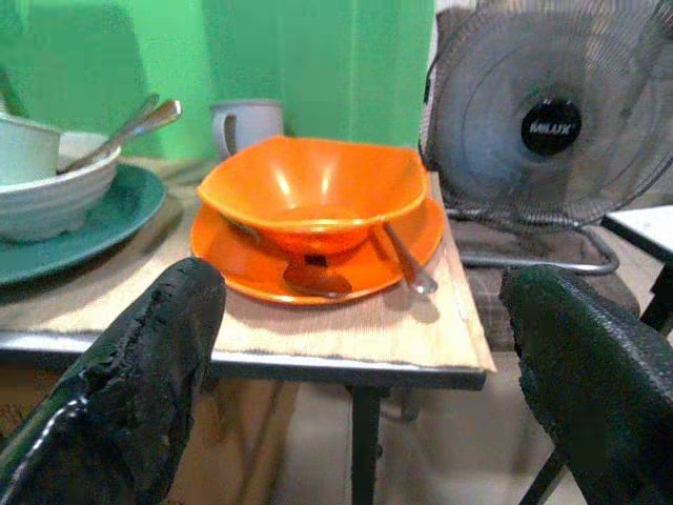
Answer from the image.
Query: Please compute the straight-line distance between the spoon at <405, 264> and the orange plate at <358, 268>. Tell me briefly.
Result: Somewhere around 3.6 cm.
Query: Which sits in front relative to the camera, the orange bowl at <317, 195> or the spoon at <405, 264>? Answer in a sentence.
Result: The spoon is the nearer one.
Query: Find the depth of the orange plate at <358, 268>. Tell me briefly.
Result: Roughly 32.6 cm.
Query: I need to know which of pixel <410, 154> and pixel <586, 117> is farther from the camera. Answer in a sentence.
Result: Pixel <586, 117>, it's more distant.
